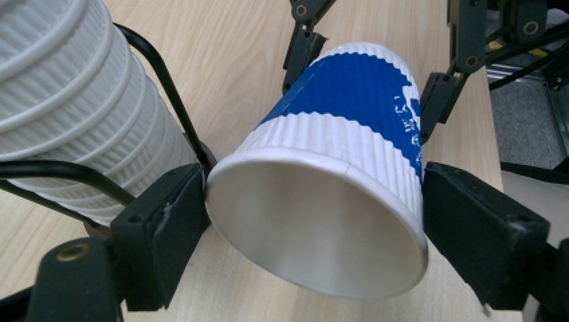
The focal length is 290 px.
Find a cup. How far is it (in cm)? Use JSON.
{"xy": [310, 150], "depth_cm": 6.9}
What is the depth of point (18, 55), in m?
0.081
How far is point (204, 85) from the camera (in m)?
0.294
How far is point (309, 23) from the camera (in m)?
0.145
